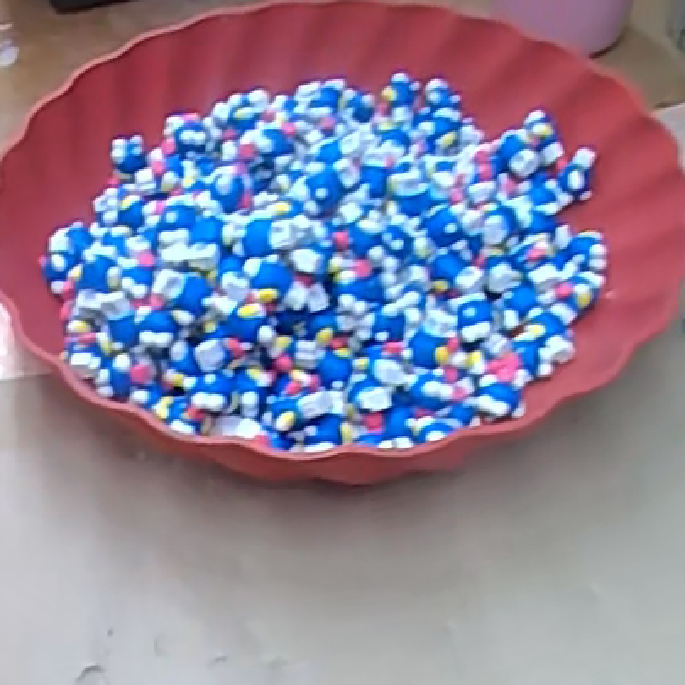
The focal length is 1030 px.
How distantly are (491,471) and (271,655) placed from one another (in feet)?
0.31

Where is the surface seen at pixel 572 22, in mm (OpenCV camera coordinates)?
(114, -159, 522)

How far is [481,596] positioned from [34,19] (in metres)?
0.41

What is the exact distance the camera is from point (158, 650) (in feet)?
0.96

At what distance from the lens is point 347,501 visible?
32.9 centimetres

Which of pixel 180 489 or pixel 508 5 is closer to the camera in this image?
pixel 180 489

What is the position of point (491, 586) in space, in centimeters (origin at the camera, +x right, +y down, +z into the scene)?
(4.4, 7.3, 30.7)

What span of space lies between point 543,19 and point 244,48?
0.16 meters

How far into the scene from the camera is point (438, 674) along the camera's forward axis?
29.0 cm

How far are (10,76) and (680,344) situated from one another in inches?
13.75

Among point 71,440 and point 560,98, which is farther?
point 560,98

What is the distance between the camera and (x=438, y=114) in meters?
0.44

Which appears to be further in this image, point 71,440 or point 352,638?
point 71,440

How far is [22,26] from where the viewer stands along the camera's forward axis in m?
0.55

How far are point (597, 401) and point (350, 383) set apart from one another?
0.09m

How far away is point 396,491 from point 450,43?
0.22 metres

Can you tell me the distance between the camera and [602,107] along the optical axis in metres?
0.42

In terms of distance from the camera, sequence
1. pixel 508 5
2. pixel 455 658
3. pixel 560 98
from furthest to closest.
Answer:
1. pixel 508 5
2. pixel 560 98
3. pixel 455 658

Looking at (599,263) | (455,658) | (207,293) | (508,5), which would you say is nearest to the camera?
(455,658)

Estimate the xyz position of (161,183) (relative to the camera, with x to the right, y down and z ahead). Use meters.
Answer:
(-0.070, -0.061, 0.393)

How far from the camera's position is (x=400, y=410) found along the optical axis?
336 millimetres

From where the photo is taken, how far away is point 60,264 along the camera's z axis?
37.1cm

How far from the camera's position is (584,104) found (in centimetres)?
42.8
